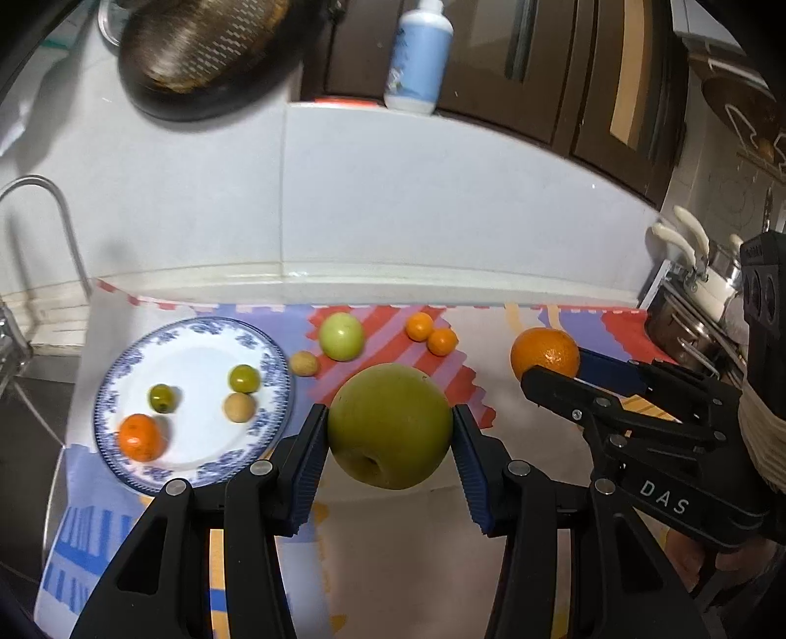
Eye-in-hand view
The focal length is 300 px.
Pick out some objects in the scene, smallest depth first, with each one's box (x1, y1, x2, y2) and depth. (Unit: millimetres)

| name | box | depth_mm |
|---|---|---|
| small green fruit | [148, 384, 176, 414] | 210 |
| small beige round fruit | [223, 392, 256, 423] | 224 |
| small green fruit | [228, 364, 261, 394] | 247 |
| blue and white plate | [93, 317, 292, 495] | 276 |
| small beige round fruit | [289, 350, 319, 377] | 278 |

